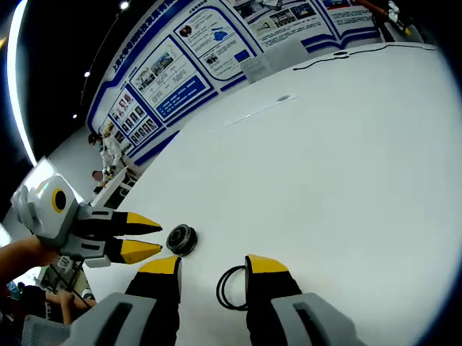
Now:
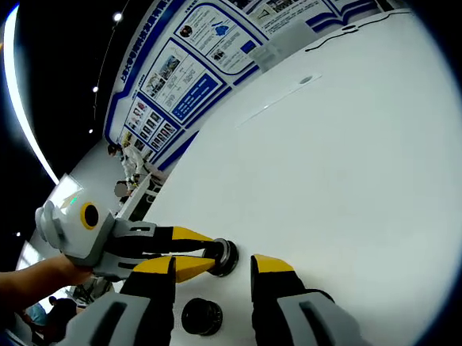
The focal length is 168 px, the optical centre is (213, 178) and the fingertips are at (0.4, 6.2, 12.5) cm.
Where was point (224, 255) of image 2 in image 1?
[184, 239]
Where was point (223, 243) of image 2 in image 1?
[185, 228]
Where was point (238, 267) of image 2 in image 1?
[196, 251]
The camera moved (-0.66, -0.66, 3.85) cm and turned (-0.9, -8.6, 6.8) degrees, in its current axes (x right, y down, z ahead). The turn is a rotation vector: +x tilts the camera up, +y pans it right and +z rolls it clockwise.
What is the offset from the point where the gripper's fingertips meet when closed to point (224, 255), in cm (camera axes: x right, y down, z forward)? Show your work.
Match in image 1: (184, 239)
Lens distortion: too large to triangulate
Depth ≈ 15.8 cm
Right of the camera ≈ 1.1 cm
Down from the camera ≈ 7.9 cm
Offset = (right, down, depth) − fingertips = (1.1, 7.9, 15.8) − (0.4, 6.2, 12.5) = (0.7, 1.7, 3.3) cm
Between the fingers? no
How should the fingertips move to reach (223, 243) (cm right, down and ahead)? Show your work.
Match in image 1: (185, 228)
Lens distortion: too large to triangulate
Depth ≈ 17.2 cm
Right of the camera ≈ 1.1 cm
Down from the camera ≈ 7.0 cm
Offset = (right, down, depth) − fingertips = (1.1, 7.0, 17.2) − (0.4, 6.2, 12.5) = (0.7, 0.8, 4.7) cm
Between the fingers? no
